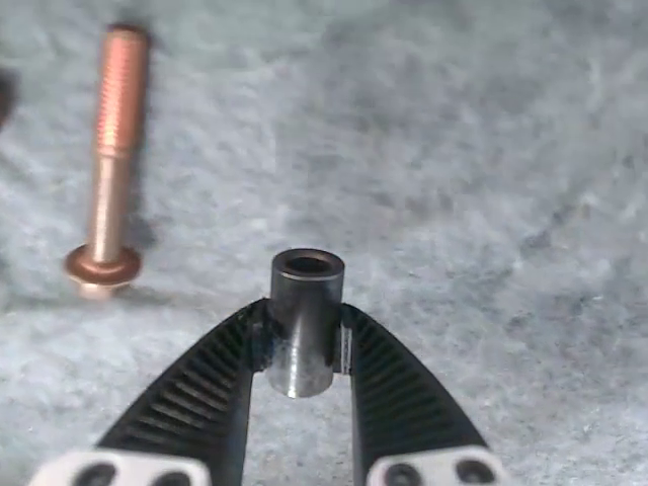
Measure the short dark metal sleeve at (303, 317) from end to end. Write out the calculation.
Actual size ≈ 3.7 cm
Edge pixels: (298, 396), (309, 249)
Apparent size = √((309 − 298)² + (396 − 249)²) = 147 px
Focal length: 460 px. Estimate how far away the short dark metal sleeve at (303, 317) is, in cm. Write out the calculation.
Depth = focal length × actual size / apparent size = 460 × 3.7 / 147 = 11.6 cm
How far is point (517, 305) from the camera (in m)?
0.157
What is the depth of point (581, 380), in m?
0.176
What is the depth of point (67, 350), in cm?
17.5
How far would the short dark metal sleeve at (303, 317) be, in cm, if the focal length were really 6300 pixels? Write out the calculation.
Depth = focal length × actual size / apparent size = 6300 × 3.7 / 147 = 158.6 cm
